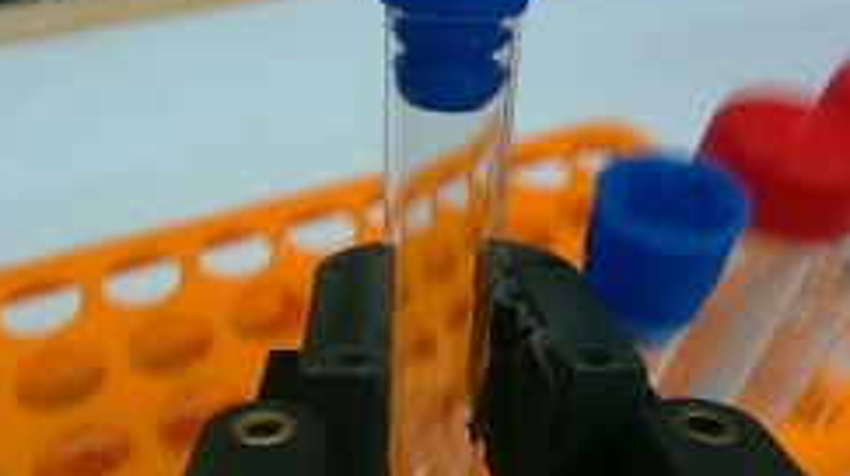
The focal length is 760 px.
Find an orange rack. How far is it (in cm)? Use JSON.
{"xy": [5, 397], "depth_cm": 15.0}
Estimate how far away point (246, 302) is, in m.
0.174
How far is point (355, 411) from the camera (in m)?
0.077
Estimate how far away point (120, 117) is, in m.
0.317
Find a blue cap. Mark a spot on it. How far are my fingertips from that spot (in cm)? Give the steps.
Where the fingertips would meet: pixel (432, 335), depth ≈ 11.4 cm
Blue cap: pixel (669, 218), depth ≈ 8.6 cm
Forward = object depth - fingertip depth = 8.6 - 11.4 = -2.8 cm
Right of the fingertips ≈ 2.5 cm
Down from the fingertips ≈ -1.5 cm
Distance = √(forward² + right² + down²) = √((-2.8)² + 2.5² + (-1.5)²) = 4.0 cm
